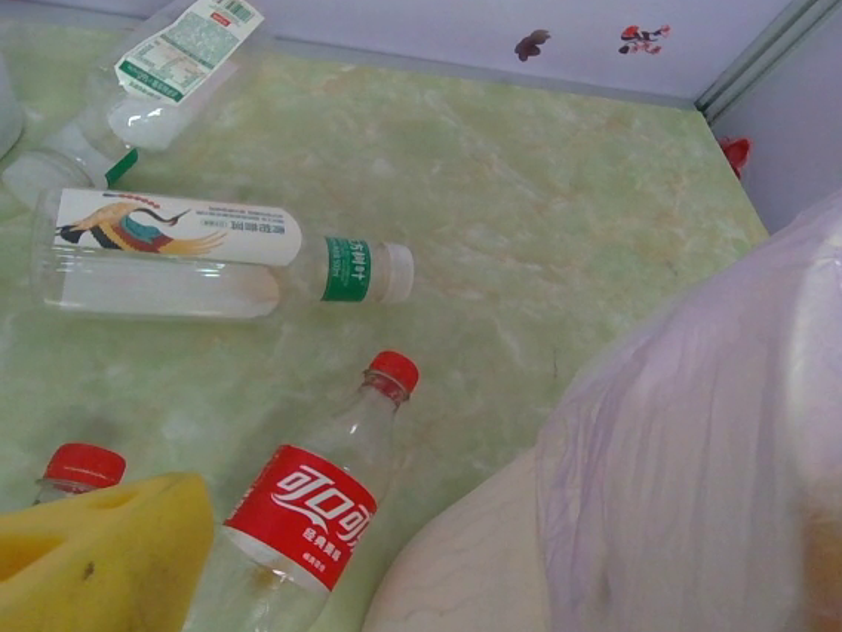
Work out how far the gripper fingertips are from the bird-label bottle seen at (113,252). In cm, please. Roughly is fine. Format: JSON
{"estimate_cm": 27}
